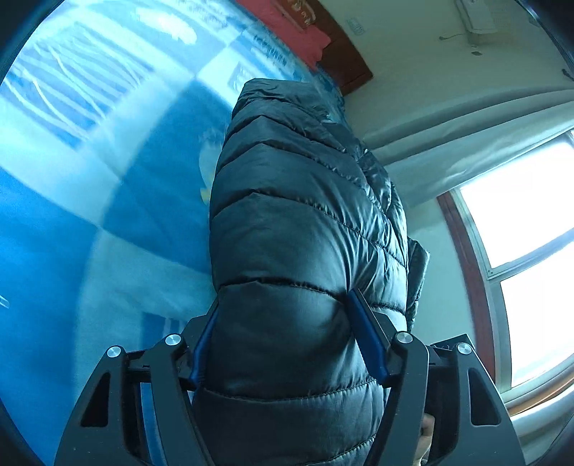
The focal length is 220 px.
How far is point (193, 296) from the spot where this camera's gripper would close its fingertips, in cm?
7.0

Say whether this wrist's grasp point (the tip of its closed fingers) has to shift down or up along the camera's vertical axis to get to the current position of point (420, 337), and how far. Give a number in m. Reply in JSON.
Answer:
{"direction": "down", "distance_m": 0.326}

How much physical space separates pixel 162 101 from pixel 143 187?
107 millimetres

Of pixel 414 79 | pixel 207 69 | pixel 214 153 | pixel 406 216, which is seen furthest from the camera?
pixel 414 79

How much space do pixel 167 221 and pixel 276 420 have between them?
0.476 feet

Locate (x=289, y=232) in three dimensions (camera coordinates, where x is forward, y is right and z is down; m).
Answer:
(0.103, 0.000, -0.003)

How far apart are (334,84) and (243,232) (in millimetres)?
1730

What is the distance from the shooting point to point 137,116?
5.37 inches

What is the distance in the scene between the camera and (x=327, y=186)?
0.413ft

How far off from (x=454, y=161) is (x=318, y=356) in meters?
0.897

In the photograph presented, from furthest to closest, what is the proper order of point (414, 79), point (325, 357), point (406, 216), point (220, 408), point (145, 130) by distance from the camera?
point (414, 79) > point (406, 216) > point (145, 130) > point (325, 357) > point (220, 408)

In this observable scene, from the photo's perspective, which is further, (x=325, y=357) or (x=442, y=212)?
(x=442, y=212)

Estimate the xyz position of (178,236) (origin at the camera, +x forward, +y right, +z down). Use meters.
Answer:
(0.150, -0.083, -0.002)

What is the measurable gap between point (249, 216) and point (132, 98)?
0.581ft

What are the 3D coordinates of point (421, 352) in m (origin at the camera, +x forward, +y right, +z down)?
(0.060, 0.047, 0.040)

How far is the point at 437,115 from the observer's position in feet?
2.450

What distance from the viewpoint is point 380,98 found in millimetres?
1239

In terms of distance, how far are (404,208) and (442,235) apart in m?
0.196

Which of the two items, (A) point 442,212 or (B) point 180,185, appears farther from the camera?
(A) point 442,212

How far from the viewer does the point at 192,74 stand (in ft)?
0.684

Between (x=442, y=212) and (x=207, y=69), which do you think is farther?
(x=442, y=212)

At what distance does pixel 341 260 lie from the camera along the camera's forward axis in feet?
0.373

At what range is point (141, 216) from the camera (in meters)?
0.128

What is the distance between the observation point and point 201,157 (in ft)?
0.626

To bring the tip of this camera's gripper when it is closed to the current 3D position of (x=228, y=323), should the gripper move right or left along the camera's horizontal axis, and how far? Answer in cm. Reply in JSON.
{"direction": "left", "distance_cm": 2.5}

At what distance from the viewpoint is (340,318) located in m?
0.101

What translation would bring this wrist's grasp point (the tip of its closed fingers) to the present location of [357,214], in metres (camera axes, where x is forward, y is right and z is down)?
(0.004, 0.043, -0.050)
